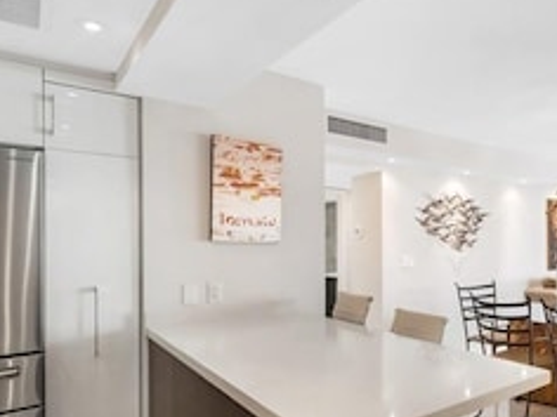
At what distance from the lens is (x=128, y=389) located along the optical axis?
2.95m

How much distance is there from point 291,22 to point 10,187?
1499 mm

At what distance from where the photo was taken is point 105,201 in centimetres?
299

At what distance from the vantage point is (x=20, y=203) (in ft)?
8.78

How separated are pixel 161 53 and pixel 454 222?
431 cm

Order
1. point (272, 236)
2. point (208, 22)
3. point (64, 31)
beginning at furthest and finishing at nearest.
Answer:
1. point (272, 236)
2. point (64, 31)
3. point (208, 22)

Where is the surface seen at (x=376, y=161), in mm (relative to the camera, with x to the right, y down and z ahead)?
(1135, -493, 5325)

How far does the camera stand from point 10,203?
2.66 m

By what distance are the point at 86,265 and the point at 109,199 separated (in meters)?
0.36

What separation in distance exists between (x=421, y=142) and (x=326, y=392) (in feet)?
13.5

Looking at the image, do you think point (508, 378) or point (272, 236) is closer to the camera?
point (508, 378)

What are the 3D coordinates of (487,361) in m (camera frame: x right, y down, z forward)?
(0.78, 0.57, 1.68)

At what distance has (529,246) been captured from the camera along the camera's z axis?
638cm

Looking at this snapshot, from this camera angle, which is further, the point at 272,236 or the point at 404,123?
the point at 404,123

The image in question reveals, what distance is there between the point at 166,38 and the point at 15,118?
98cm

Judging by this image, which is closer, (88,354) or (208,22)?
(208,22)

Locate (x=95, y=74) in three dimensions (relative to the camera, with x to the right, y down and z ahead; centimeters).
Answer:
(-87, -69, 309)

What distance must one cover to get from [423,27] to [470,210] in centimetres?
365

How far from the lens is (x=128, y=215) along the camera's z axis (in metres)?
3.03

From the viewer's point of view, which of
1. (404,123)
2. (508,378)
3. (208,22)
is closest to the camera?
(508,378)

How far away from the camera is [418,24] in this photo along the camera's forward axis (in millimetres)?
2708

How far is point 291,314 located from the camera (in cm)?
329

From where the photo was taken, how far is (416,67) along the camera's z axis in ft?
10.9
